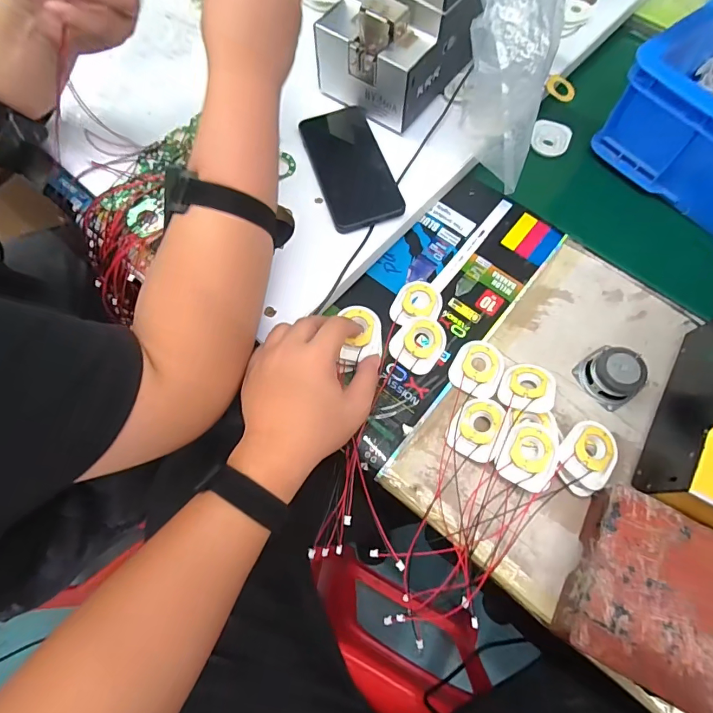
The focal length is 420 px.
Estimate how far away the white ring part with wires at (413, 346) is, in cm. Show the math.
Opposite edges: (438, 322), (403, 366)
True span: about 5.8 cm
Span in pixels = sqrt((438 - 403)^2 + (366 - 322)^2) = 56 px
Depth = focal length * true span / span in pixels = 420 * 5.8 / 56 = 43.5 cm
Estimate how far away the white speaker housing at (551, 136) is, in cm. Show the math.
Opposite edges: (532, 134), (569, 144)
True span: about 5.0 cm
Span in pixels = sqrt((569 - 532)^2 + (144 - 134)^2) = 38 px
Depth = focal length * true span / span in pixels = 420 * 5.0 / 38 = 55.3 cm
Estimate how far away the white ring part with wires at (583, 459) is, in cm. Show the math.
Opposite edges: (587, 420), (587, 497)
True span: about 7.0 cm
Span in pixels = 497 - 420 = 77 px
Depth = focal length * true span / span in pixels = 420 * 7.0 / 77 = 38.2 cm
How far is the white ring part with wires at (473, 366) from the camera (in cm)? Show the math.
Opposite edges: (490, 343), (466, 393)
True span: about 5.6 cm
Span in pixels = sqrt((490 - 466)^2 + (393 - 343)^2) = 55 px
Depth = focal length * true span / span in pixels = 420 * 5.6 / 55 = 42.8 cm
